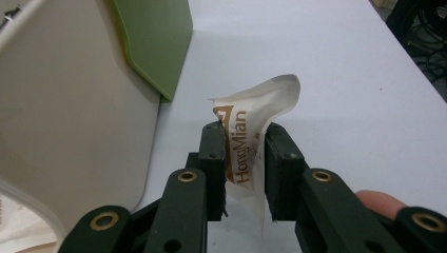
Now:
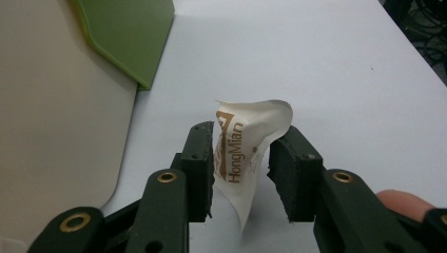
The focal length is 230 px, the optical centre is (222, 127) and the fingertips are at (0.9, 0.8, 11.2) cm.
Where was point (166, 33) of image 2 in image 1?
[185, 47]
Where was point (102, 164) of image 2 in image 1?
[133, 171]
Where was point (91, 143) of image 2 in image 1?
[125, 152]
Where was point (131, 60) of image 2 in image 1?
[158, 75]
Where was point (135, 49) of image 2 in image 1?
[162, 64]
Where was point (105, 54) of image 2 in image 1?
[140, 70]
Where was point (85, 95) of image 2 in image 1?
[123, 108]
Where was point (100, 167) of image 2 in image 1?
[131, 173]
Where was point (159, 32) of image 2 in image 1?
[181, 47]
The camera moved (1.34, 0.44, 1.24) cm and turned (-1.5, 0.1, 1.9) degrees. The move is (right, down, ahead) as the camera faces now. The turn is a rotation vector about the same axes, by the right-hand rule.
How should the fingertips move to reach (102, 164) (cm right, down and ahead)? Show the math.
Same point in image 1: (133, 171)
Lens distortion: small
Corrected for the turn = (133, 171) rotated by (1.5, -0.1, -1.9) degrees = (134, 168)
Disparity in x = 134 - 102 = 32 px
Pixels from centre = 134 - 222 = -88 px
Depth = (focal length * move right - pixels from centre * move ahead) / disparity = (230 * 1.34 - (-88) * 1.24) / 32 = (308.2 - (-109.12)) / 32 = 417.32 / 32 = 13.0 cm
Right of the camera = (x - centre x) * depth / focal length = (102 - 222) * 13.0 / 230 = -6.8 cm
Down from the camera = (y - centre y) * depth / focal length = (164 - 127) * 13.0 / 230 = 2.1 cm
From the fingertips = (right, down, depth) - fingertips = (-6.8, 2.1, 13.0) - (0.9, 0.8, 11.2) = (-7.7, 1.3, 1.8) cm
Between the fingers? no
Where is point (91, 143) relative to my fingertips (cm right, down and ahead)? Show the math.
Same point in image 1: (125, 152)
Lens distortion: small
Corrected for the turn = (125, 152) rotated by (1.5, -0.1, -1.9) degrees = (126, 149)
Disparity in x = 126 - 91 = 35 px
Pixels from centre = 126 - 222 = -96 px
Depth = (focal length * move right - pixels from centre * move ahead) / disparity = (230 * 1.34 - (-96) * 1.24) / 35 = (308.2 - (-119.04)) / 35 = 427.24 / 35 = 12.2 cm
Right of the camera = (x - centre x) * depth / focal length = (91 - 222) * 12.2 / 230 = -6.9 cm
Down from the camera = (y - centre y) * depth / focal length = (143 - 127) * 12.2 / 230 = 0.8 cm
From the fingertips = (right, down, depth) - fingertips = (-6.9, 0.8, 12.2) - (0.9, 0.8, 11.2) = (-7.8, 0.0, 1.0) cm
Between the fingers? no
